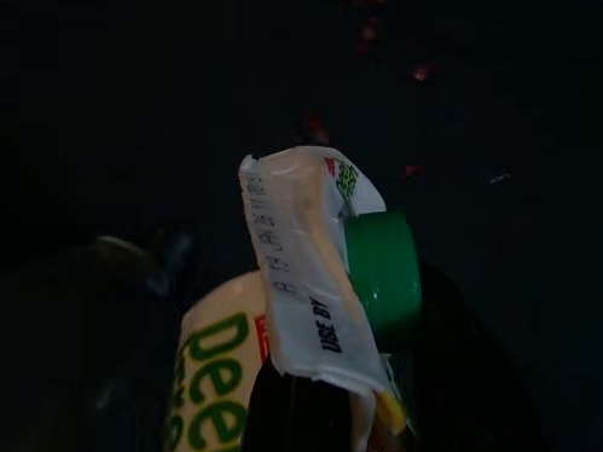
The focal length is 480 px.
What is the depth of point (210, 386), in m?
0.117
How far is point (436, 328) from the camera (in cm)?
7.7
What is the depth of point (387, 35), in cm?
65.8
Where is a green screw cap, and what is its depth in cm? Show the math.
Location: (378, 237)
Edge pixels: (376, 212), (393, 349)
Apparent size = sqrt((393 - 376)**2 + (349 - 212)**2) = 138 px
Actual size ~ 2.5 cm
Depth = focal length * actual size / apparent size = 480 * 2.5 / 138 = 8.7 cm
